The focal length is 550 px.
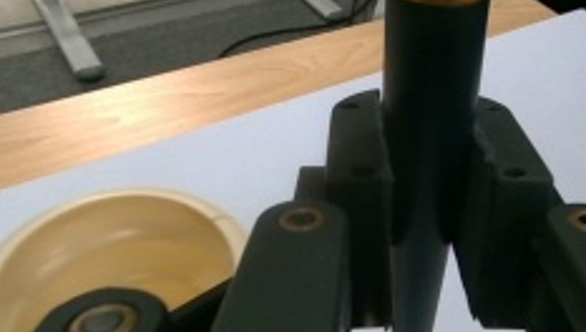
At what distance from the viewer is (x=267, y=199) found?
36.2cm

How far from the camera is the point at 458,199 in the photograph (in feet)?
0.323

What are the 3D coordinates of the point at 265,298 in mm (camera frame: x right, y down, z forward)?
(-3, 15, 64)

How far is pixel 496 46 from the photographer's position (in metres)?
0.520

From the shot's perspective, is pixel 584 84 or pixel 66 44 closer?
pixel 584 84

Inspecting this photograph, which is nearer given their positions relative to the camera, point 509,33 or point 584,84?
point 584,84

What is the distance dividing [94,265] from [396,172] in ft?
0.522

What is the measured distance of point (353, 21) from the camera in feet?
5.792

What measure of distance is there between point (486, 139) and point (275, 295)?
0.050 metres

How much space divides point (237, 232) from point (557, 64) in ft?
1.369

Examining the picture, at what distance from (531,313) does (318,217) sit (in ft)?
0.127

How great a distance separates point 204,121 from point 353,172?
372 millimetres

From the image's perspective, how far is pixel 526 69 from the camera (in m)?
0.496

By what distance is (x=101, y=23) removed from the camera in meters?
1.702

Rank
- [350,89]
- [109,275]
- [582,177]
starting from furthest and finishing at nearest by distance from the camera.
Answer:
[350,89] → [582,177] → [109,275]

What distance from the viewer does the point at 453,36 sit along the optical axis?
0.082 metres

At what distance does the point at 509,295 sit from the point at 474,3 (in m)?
0.048

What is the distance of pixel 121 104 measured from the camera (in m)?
0.458

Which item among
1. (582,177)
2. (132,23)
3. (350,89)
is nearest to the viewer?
(582,177)

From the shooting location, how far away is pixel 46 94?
1.450m

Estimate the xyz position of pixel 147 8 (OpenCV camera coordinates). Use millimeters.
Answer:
(-433, -479, 1787)

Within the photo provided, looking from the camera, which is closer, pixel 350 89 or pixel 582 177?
pixel 582 177

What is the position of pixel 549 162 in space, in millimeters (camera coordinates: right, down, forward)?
(200, -4, 402)
